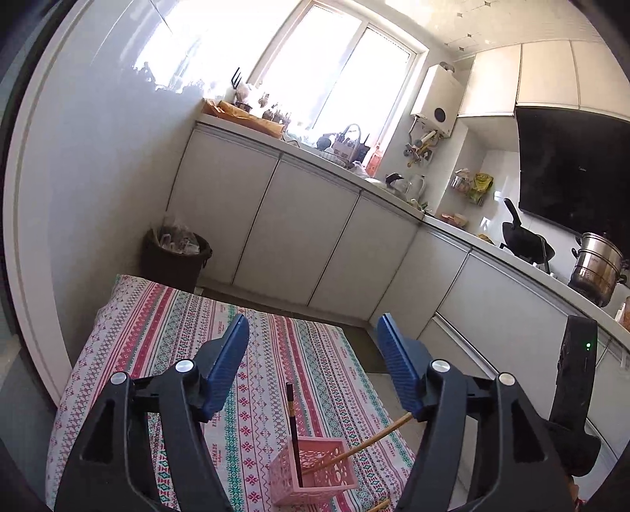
(1) From where this photo was taken, how far away is the spot at (x=349, y=159)? Answer in centimetres. Digits only.
Solution: 147.6
(2) Quick check: how far is the spot at (x=218, y=291) from the spot at (x=381, y=123)? Answer in centimetres. Digits only.
Solution: 163.2
(3) How far does the spot at (x=154, y=405) lie from the point of view of this shot? Answer in centimetres. Digits only.
Solution: 5.8
(4) quick check: the spot at (x=381, y=123) or the spot at (x=322, y=172) closer to cam?
Solution: spot at (x=322, y=172)
(5) The spot at (x=322, y=172) to the spot at (x=154, y=405), how far? Answer in centimetres. Digits only.
Solution: 104.8
